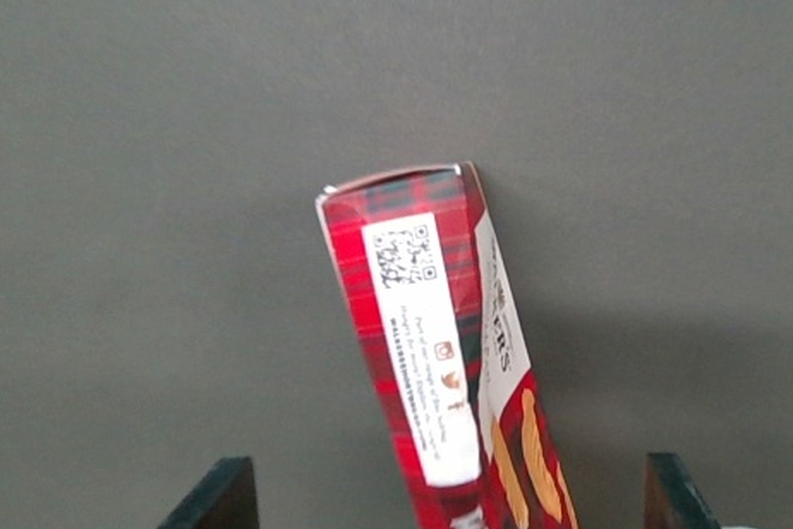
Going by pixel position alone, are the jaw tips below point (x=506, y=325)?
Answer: yes
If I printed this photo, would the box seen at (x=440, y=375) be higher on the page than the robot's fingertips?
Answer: yes
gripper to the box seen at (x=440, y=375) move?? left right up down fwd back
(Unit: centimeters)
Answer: left 0.2 cm, up 1.6 cm, forward 1.5 cm
